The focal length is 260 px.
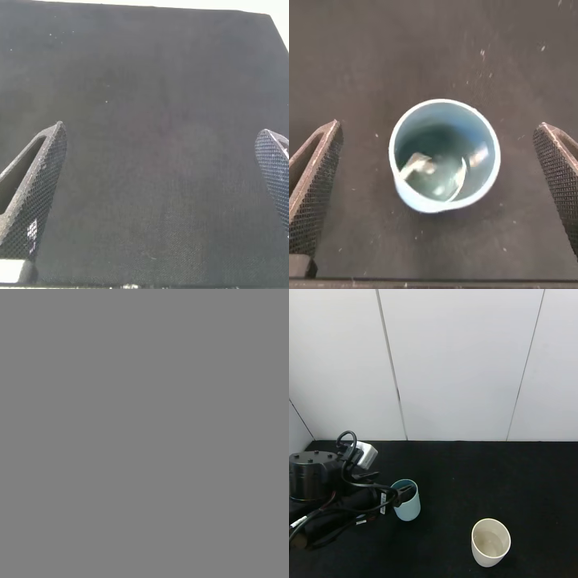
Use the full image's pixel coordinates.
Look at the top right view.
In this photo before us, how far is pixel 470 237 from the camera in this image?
25.0cm

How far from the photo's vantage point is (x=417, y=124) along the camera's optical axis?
199 millimetres

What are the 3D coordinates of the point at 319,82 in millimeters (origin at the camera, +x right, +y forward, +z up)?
(-127, 278, 69)

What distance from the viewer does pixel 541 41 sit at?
328 millimetres

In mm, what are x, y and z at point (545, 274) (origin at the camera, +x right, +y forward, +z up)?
(103, 247, -121)

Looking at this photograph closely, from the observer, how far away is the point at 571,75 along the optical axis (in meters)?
0.319

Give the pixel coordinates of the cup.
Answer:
(442,154)

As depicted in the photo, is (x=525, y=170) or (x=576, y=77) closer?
(x=525, y=170)

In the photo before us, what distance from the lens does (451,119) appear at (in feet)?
0.642

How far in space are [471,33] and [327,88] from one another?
0.600ft

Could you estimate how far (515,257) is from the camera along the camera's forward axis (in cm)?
24.9

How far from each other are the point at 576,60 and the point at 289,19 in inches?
13.85

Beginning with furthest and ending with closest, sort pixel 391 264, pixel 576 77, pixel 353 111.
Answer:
pixel 576 77 > pixel 353 111 > pixel 391 264

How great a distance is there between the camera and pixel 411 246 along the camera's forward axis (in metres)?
0.241

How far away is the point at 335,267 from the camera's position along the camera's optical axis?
0.747ft

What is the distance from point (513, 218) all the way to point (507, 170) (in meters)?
0.048

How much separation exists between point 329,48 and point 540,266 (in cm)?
31.6

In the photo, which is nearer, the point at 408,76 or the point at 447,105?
the point at 447,105
